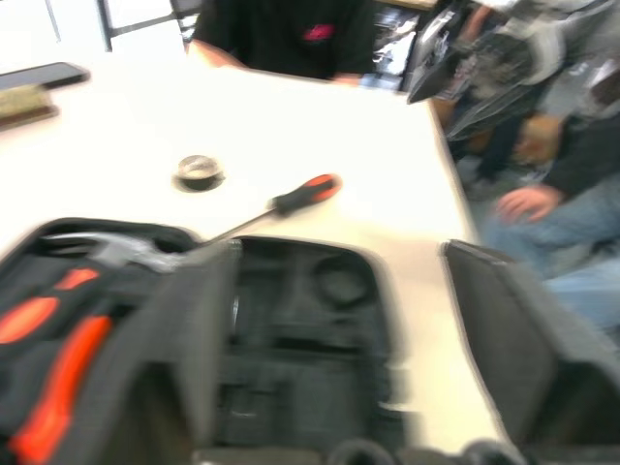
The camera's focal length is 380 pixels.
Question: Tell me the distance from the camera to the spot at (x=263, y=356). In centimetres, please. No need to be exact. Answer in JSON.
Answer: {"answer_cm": 25}

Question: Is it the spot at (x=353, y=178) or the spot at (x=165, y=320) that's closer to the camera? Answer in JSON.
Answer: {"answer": "spot at (x=165, y=320)"}

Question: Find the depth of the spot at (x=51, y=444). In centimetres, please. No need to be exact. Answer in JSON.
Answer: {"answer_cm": 19}

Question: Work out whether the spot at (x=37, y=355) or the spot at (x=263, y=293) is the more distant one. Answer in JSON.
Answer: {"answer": "spot at (x=263, y=293)"}

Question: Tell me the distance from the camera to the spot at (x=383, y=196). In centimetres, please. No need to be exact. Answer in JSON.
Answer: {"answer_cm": 47}

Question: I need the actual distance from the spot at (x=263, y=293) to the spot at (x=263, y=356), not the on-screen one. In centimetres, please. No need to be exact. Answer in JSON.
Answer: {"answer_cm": 6}

